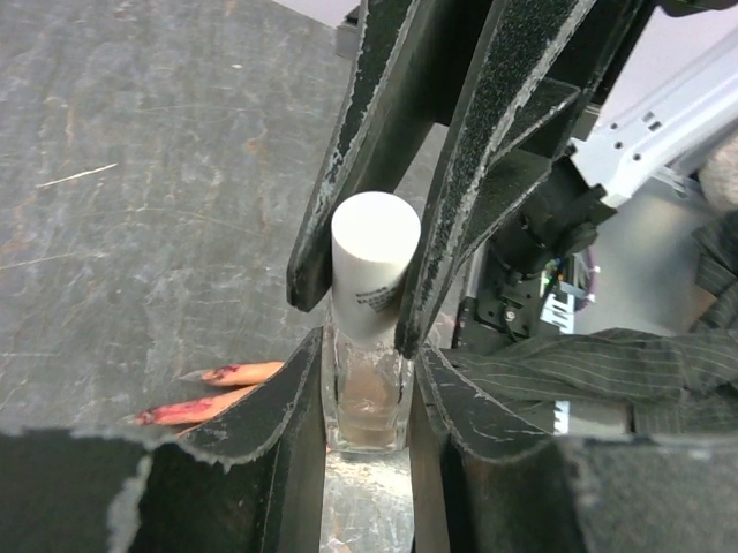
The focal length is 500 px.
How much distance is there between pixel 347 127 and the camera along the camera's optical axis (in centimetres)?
9.1

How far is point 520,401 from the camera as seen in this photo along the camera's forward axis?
456 millimetres

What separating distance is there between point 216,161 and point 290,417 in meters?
0.48

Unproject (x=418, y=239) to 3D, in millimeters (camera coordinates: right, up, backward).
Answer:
(8, 6, -85)

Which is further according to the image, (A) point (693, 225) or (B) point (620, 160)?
(A) point (693, 225)

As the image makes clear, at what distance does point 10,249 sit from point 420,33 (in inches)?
17.62

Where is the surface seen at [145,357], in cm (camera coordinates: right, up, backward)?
(-18.1, -6.6, -40.5)

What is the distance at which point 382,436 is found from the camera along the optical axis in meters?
0.12

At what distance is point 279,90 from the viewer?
59.6cm

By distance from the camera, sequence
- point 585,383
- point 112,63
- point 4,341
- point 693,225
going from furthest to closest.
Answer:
point 693,225 → point 112,63 → point 585,383 → point 4,341

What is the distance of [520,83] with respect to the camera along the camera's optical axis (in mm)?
85

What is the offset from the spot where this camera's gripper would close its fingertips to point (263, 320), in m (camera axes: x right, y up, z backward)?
(-0.095, -0.021, -0.300)

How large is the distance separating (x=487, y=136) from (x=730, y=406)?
1.938ft

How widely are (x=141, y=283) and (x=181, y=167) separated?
0.14 m

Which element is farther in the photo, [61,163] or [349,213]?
[61,163]

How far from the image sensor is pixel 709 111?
37.3cm

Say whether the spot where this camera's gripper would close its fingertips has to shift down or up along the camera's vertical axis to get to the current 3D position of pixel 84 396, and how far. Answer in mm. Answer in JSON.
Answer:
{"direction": "down", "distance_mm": 73}

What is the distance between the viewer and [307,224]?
92 mm

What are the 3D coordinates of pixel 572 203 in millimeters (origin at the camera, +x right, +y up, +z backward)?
(180, 65, -437)

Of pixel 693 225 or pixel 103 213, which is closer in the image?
pixel 103 213

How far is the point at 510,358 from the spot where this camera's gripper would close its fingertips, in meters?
0.34

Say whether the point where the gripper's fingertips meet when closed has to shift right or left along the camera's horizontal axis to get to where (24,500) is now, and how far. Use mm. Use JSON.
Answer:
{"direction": "left", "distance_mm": 22}

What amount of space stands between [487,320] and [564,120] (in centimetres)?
39.7

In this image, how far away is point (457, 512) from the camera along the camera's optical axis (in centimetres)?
6.5

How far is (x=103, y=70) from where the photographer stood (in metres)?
0.53

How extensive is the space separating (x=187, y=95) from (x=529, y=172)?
51.1 centimetres

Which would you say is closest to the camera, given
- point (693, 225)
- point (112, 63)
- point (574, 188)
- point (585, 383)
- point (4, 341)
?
point (4, 341)
